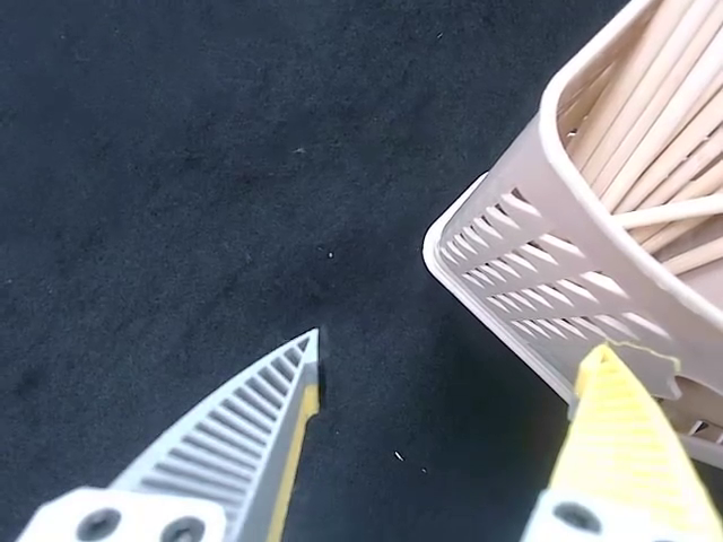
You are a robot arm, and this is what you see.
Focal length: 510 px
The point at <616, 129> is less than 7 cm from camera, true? No
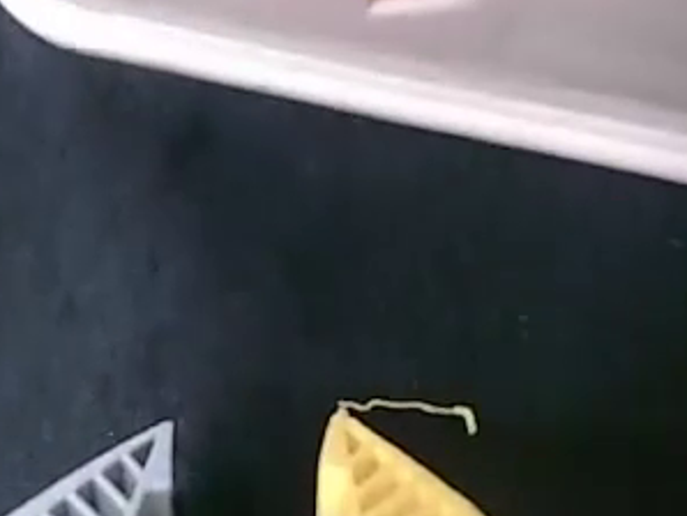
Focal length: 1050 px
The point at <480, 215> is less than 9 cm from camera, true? No
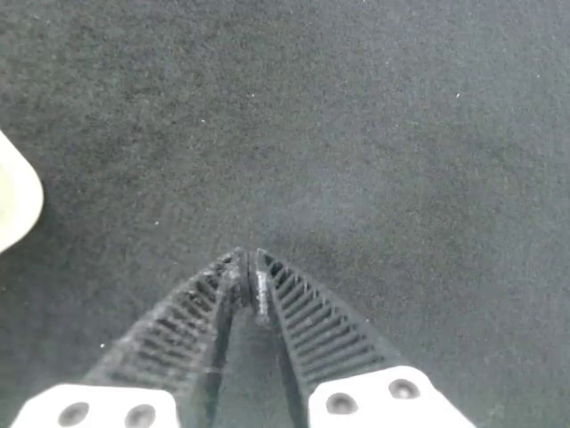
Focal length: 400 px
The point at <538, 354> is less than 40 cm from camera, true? Yes
